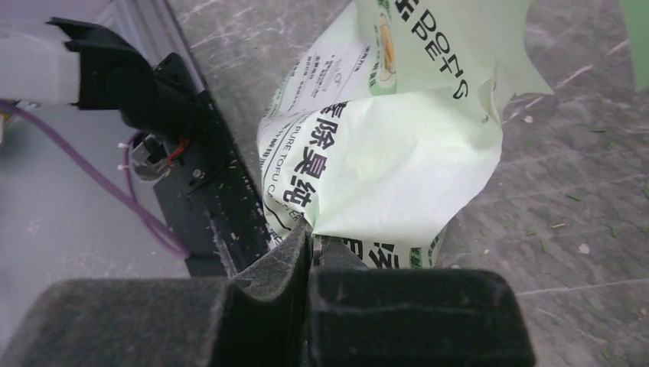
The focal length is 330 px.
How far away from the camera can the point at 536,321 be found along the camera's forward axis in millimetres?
254

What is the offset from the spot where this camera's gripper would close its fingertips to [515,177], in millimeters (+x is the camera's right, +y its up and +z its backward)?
(161, 23, -128)

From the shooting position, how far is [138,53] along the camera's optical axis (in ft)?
1.051

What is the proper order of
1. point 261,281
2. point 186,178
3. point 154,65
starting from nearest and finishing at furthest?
point 261,281, point 186,178, point 154,65

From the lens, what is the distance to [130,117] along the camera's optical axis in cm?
33.6

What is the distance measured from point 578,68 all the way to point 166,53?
1.609 feet

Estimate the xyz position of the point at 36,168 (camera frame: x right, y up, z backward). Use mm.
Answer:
(-489, 22, -546)

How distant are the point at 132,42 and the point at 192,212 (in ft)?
1.002

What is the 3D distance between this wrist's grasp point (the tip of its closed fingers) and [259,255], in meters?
0.228

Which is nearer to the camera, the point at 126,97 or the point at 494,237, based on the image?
the point at 494,237

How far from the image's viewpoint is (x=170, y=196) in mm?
416

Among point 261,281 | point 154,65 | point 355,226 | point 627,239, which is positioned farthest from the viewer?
point 154,65

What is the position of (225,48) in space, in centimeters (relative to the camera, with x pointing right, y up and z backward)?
(-13.7, 17.4, -43.0)

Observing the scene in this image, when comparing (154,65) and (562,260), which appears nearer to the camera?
(562,260)

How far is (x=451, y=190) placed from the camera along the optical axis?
0.396 feet

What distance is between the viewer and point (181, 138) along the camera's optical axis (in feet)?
1.330

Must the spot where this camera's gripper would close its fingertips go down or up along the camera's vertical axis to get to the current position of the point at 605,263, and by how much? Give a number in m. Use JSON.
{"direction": "down", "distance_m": 0.042}

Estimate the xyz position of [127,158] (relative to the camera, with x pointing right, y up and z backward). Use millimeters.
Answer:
(-283, 33, -459)

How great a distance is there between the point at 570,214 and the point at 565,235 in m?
0.017

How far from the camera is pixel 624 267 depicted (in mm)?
240

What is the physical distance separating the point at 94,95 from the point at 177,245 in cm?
18.6

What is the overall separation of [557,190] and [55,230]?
647 millimetres

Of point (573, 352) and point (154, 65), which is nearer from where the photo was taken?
point (573, 352)

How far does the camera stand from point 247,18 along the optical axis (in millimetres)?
425

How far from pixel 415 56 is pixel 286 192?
0.263 feet

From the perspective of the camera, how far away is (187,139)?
41.0cm

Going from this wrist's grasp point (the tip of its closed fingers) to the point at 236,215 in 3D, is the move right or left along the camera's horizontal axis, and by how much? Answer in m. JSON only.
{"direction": "left", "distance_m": 0.100}
